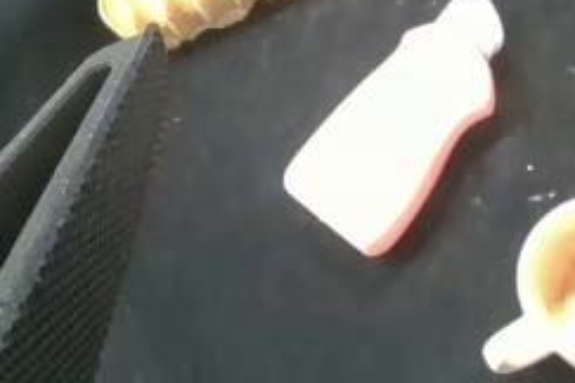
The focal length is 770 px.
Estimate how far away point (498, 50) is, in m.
0.339
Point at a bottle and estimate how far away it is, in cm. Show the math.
Position in the image: (360, 173)
Edges: (325, 224), (495, 11)
Span in pixels = sqrt((495 - 325)^2 + (224 - 11)^2) = 273 px
Actual span: about 11.3 cm
Depth = focal length * actual span / span in pixels = 770 * 11.3 / 273 = 31.9 cm
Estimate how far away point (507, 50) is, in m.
0.338
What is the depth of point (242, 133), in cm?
37.1
